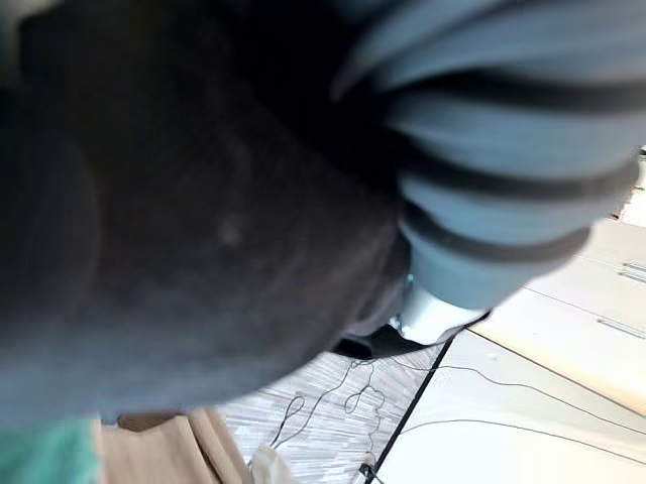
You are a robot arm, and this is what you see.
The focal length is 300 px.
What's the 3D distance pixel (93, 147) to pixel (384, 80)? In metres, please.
0.058 m
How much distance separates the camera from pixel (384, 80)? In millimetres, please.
68 mm
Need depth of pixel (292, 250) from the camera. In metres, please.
0.066 m
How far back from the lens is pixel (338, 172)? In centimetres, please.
7.1 cm
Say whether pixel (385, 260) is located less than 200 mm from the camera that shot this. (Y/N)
Y
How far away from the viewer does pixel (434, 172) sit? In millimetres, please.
77 mm
